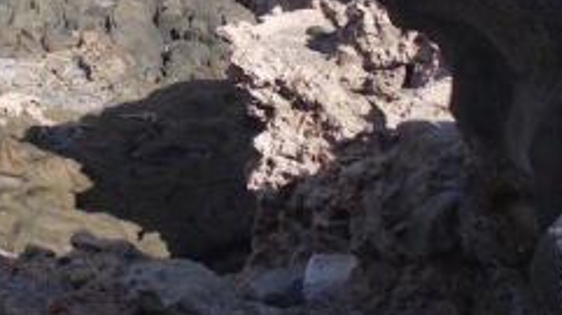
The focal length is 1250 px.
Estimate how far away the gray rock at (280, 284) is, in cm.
647.3
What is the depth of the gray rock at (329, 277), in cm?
636.3
